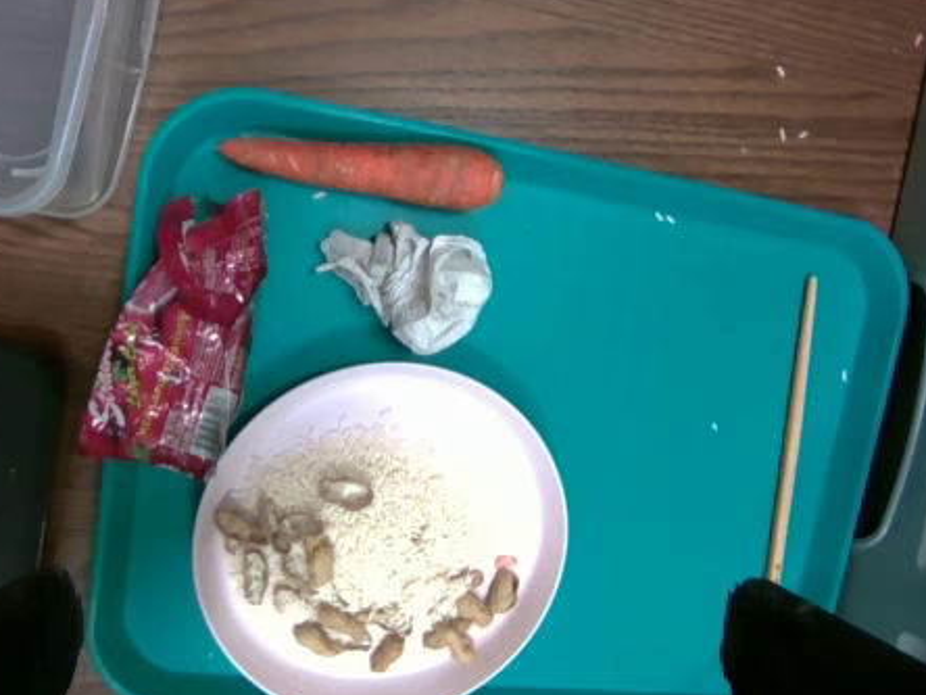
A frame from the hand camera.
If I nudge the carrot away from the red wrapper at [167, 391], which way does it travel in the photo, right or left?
right
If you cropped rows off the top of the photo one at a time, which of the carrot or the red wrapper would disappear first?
the carrot
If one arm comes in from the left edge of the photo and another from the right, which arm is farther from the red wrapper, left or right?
right
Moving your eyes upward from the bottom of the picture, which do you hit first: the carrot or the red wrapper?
the red wrapper
